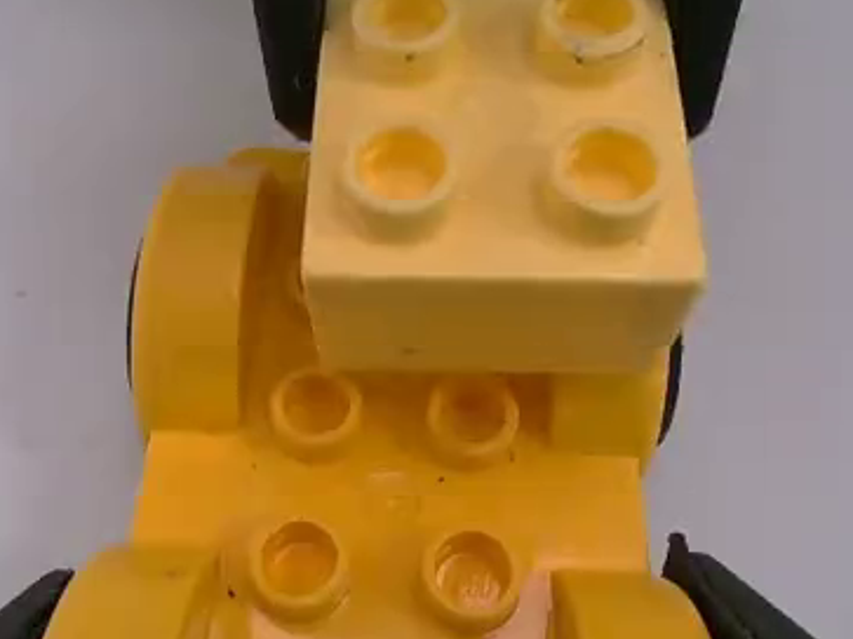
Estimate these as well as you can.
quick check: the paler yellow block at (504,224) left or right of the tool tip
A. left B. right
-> B
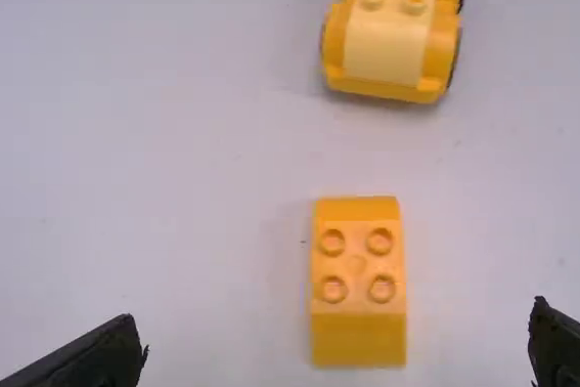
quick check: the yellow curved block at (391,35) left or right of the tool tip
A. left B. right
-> B
